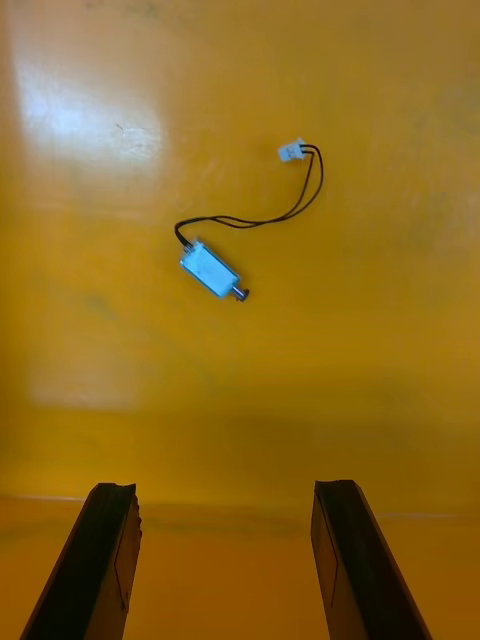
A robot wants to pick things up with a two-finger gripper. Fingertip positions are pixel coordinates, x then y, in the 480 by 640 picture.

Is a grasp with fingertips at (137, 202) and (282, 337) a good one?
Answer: Yes

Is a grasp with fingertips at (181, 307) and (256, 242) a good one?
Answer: Yes

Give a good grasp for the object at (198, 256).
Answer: [[188, 304], [247, 240]]

